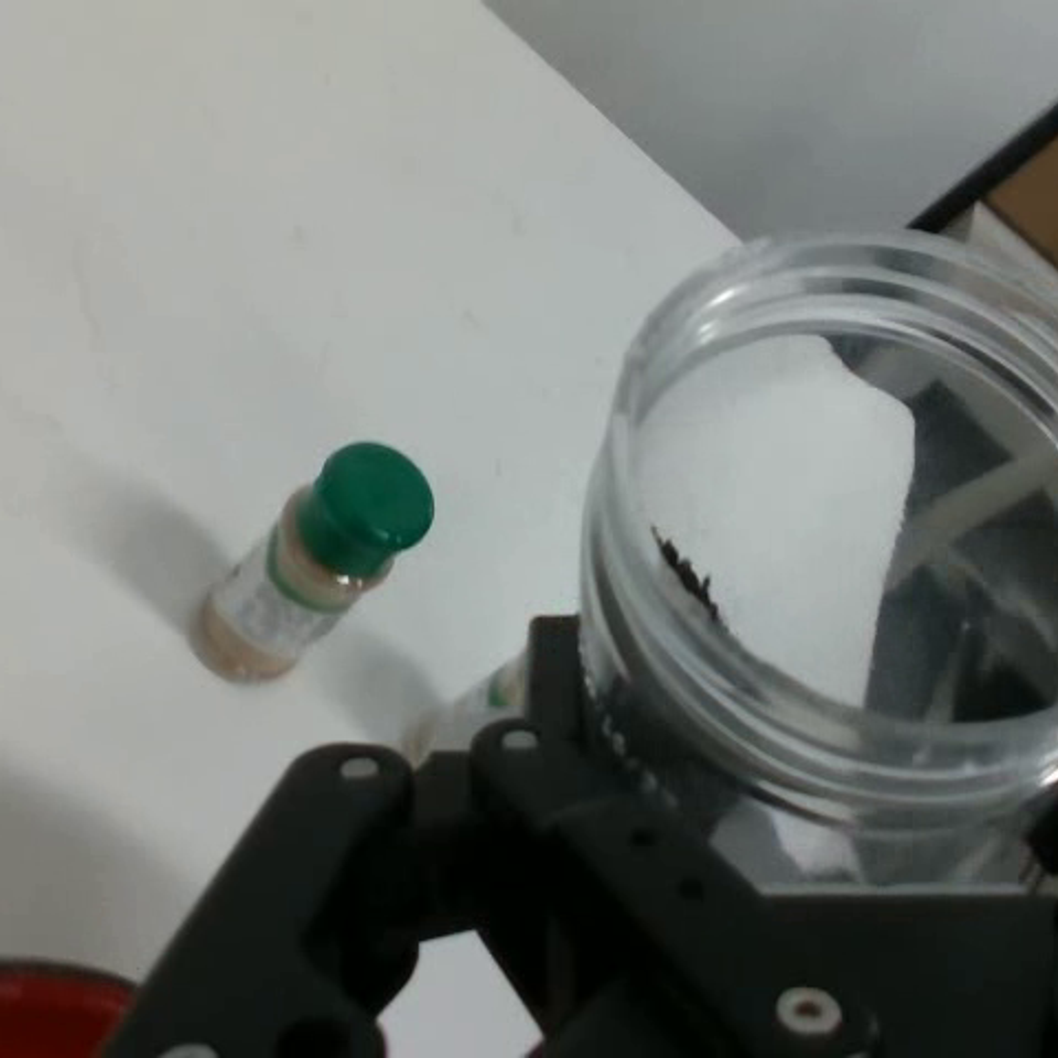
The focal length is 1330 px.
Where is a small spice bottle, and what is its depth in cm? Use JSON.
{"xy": [327, 552], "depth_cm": 39.4}
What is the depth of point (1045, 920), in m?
0.116
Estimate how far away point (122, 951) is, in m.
0.389
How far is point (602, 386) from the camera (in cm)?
65.0
